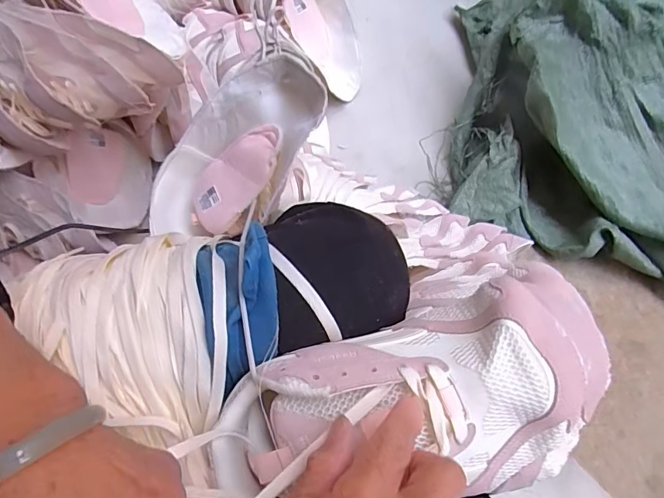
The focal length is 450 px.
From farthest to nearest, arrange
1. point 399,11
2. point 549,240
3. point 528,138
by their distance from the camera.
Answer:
point 399,11
point 528,138
point 549,240

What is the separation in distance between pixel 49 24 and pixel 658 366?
3.208 feet

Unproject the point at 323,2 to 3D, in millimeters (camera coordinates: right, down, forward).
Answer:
(-13, -426, 804)

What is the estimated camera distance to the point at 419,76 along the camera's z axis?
0.866 meters

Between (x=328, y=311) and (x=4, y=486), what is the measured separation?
17.8 cm

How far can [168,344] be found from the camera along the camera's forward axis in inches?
11.46

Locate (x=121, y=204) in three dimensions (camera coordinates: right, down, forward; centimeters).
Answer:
(-34.9, -7.3, 75.7)

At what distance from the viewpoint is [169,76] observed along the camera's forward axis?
616 mm

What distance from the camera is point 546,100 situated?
66.4 cm

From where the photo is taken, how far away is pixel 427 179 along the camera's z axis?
799mm

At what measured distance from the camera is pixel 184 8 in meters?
0.777

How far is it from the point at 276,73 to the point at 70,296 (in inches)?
10.55

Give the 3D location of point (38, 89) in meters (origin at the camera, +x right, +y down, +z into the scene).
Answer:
(-0.334, -0.180, 0.527)

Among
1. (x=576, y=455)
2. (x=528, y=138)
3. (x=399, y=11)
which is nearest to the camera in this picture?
(x=576, y=455)

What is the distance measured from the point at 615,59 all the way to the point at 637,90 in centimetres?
6.0

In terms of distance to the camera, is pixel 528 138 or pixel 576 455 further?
pixel 528 138

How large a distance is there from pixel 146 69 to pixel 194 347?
1.510 feet

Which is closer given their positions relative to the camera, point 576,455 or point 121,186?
point 576,455

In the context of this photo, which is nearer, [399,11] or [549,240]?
[549,240]

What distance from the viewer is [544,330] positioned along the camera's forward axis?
0.261 meters

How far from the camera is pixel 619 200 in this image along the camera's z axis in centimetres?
67.0

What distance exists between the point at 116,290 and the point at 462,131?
64.2cm

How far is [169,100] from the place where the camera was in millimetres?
740
